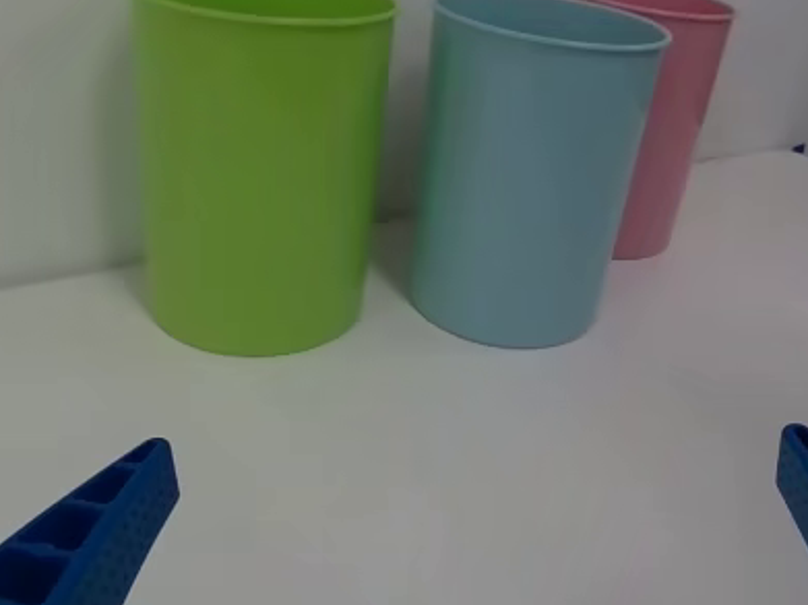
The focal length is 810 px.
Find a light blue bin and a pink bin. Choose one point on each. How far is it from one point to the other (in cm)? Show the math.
Light blue bin: at (536, 168), depth ≈ 49.4 cm
Pink bin: at (672, 106), depth ≈ 63.3 cm
Difference in the image plane ≈ 12.9 cm
Depth difference = 63.3 - 49.4 = 13.9 cm
Straight-line distance = sqrt(difference in the image plane^2 + depth difference^2) = sqrt(12.9^2 + 13.9^2) = 19.0 cm
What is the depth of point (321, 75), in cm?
43.8
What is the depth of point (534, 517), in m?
0.414
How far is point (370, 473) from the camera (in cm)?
42.8
